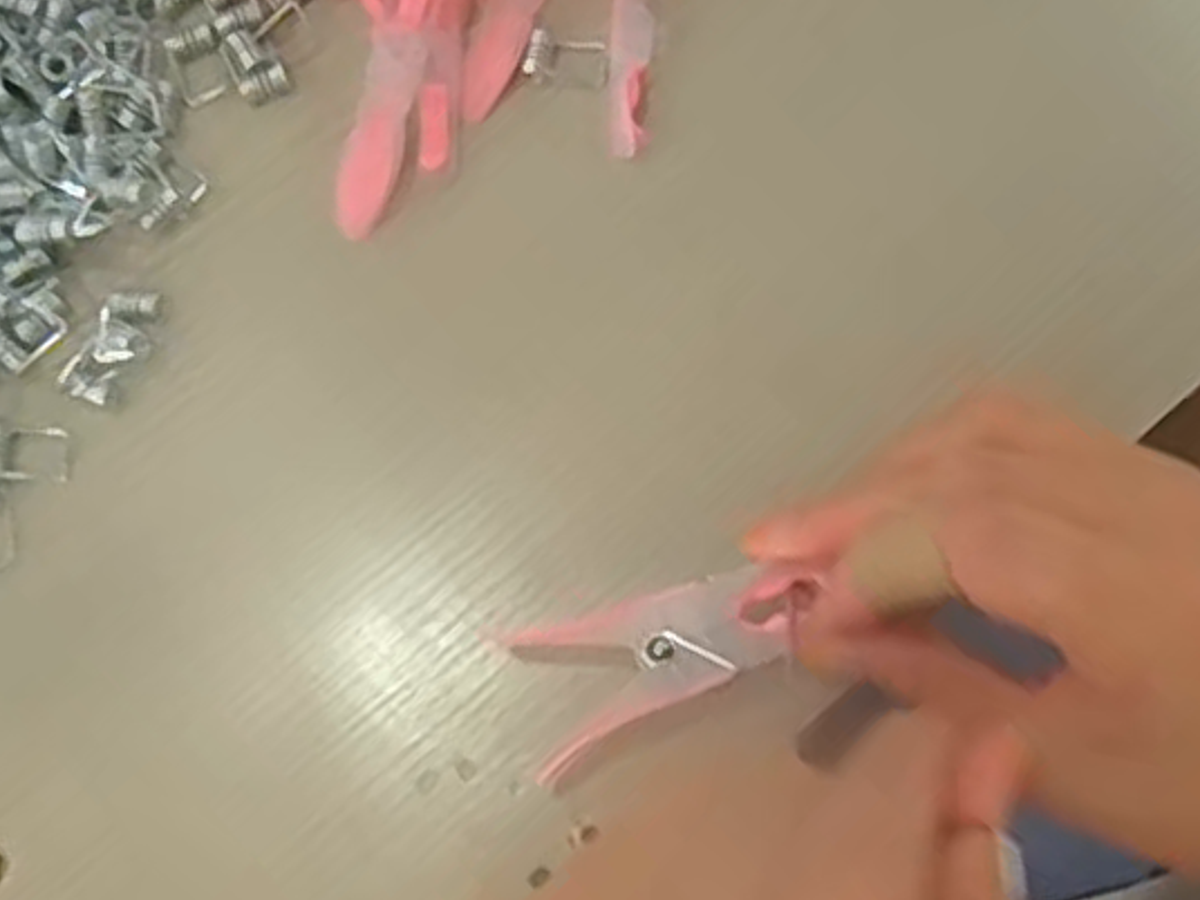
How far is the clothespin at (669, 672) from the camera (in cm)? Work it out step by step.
Edge pixels: (505, 648), (765, 573)
Actual size ≈ 5.9 cm
Size in the image = sqrt((765 - 505)^2 + (648 - 573)^2) = 271 px
Focal length ≈ 1270 px
Distance = focal length * actual size / size in the image = 1270 * 5.9 / 271 = 27.6 cm
